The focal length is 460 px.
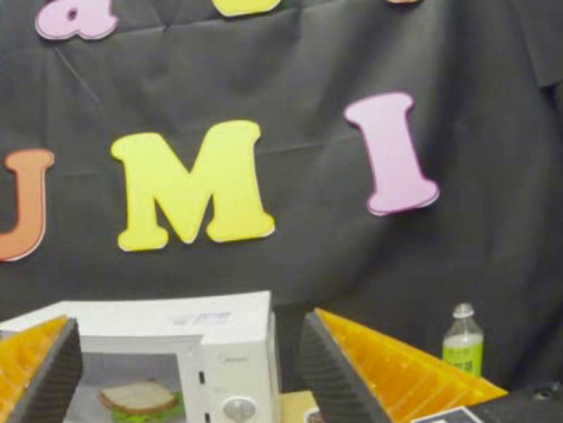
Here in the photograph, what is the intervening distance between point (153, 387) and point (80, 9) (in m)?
1.049

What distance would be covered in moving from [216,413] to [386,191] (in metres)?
0.654

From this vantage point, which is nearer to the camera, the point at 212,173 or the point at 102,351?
the point at 102,351

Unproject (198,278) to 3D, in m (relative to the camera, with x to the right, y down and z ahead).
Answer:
(-0.180, 0.174, 0.985)

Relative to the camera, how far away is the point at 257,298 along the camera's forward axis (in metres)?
0.804

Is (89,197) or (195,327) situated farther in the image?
(89,197)

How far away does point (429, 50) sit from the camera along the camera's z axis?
0.995 m

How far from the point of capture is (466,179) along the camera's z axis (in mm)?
988

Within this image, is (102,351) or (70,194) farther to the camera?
(70,194)

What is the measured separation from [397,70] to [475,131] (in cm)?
25.4

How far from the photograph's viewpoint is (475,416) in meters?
0.087

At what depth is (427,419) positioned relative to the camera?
9.1cm

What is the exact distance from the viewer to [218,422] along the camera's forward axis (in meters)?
0.530

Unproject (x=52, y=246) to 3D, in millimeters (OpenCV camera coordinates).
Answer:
(-532, 110, 955)

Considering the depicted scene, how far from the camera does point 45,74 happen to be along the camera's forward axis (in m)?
0.960

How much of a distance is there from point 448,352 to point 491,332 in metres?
0.420

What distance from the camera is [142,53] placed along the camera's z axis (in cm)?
100.1

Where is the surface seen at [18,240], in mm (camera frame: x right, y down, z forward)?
(-611, 100, 926)

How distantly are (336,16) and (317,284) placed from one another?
2.382 ft

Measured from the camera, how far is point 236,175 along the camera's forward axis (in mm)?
1005

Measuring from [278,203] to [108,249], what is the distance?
0.409 meters
